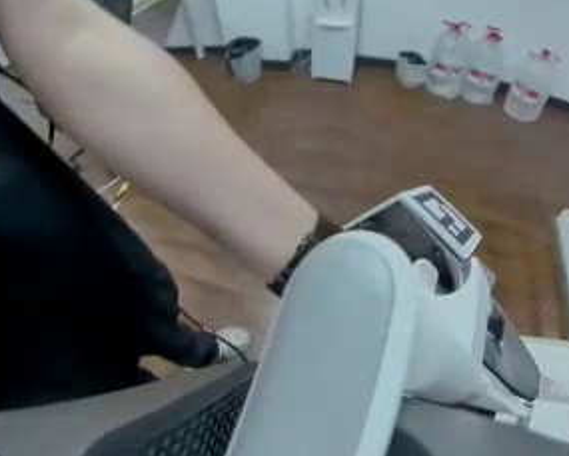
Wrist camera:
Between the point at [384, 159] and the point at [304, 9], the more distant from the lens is the point at [304, 9].
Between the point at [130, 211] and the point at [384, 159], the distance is 143 centimetres.
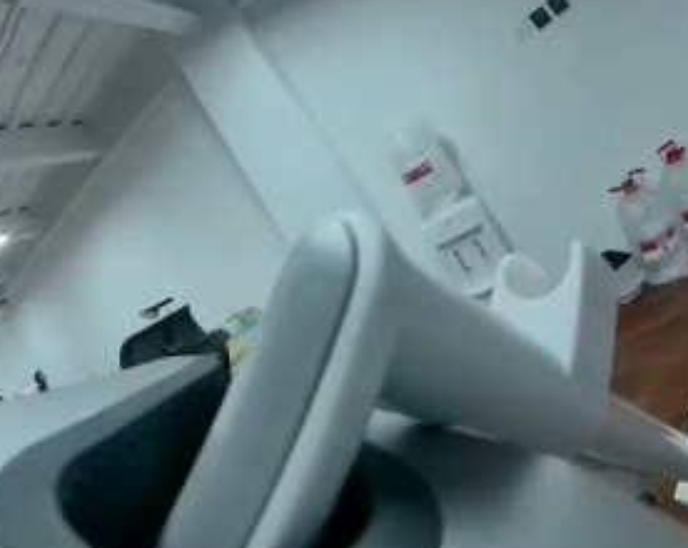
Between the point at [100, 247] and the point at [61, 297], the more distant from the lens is the point at [61, 297].
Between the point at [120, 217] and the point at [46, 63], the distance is 155 centimetres.
